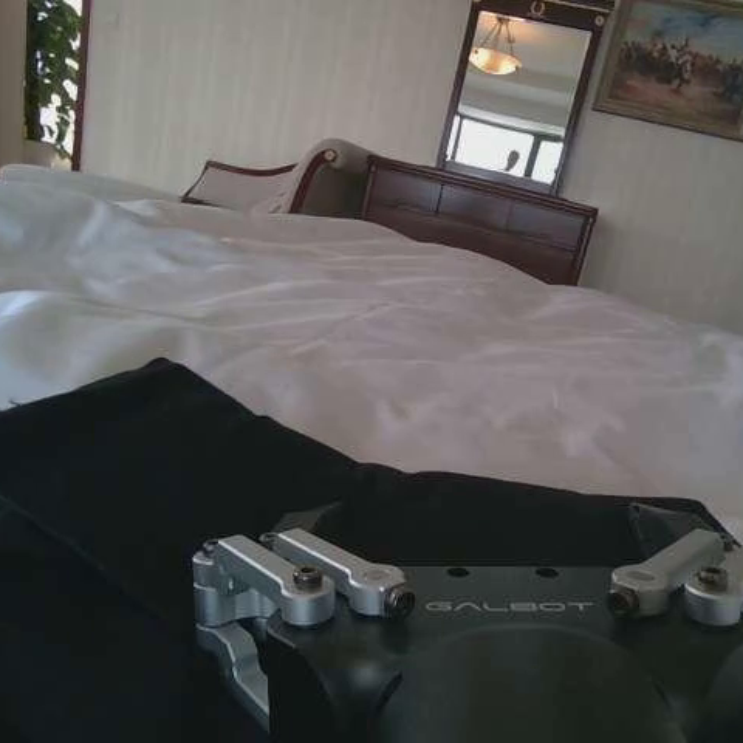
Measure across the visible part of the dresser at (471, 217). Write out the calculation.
True size ~ 111.2 cm
Edges: (367, 188), (585, 249)
Size in pixels = sqrt((585 - 367)**2 + (249 - 188)**2) = 226 px
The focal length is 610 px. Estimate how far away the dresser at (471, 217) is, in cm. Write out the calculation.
Distance from the camera = focal length * true size / size in pixels = 610 * 111.2 / 226 = 300.1 cm
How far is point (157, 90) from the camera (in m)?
3.602
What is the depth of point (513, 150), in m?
3.264
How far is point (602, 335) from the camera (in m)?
0.765
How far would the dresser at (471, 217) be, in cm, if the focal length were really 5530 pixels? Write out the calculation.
Distance from the camera = focal length * true size / size in pixels = 5530 * 111.2 / 226 = 2721.0 cm
